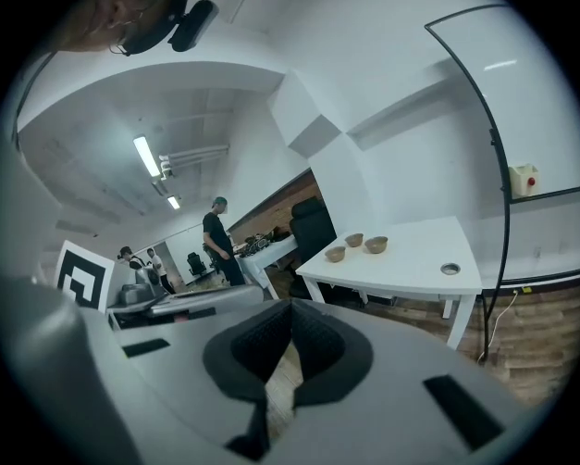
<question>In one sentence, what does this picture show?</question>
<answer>It shows a wide-angle view past a gripper's dark jaws into a white room with people, tables and three brown bowls on a white table.</answer>
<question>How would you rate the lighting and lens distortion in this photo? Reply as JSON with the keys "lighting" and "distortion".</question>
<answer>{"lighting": "indoor, cool and somewhat dim, with ceiling tube lights", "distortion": "strong fisheye curve with dark corners"}</answer>
<question>Which sits further from the lens, pixel (331, 144) or pixel (266, 111)?</question>
<answer>pixel (266, 111)</answer>
<question>Compute the depth difference, pixel (236, 237) minus pixel (228, 178). Measure in m.</question>
<answer>2.06 meters</answer>
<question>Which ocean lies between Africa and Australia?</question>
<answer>The Indian Ocean</answer>
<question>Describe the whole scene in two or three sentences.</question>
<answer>A fisheye view shows a white-walled room with a wood-look floor, a white table holding three brown bowls, and a black office chair behind it. Several people are in the room, including one in dark clothes standing by another table, and part of a face shows at the top left. Dark gripper jaws fill the lower middle of the view, and a black-and-white square marker is on the left.</answer>
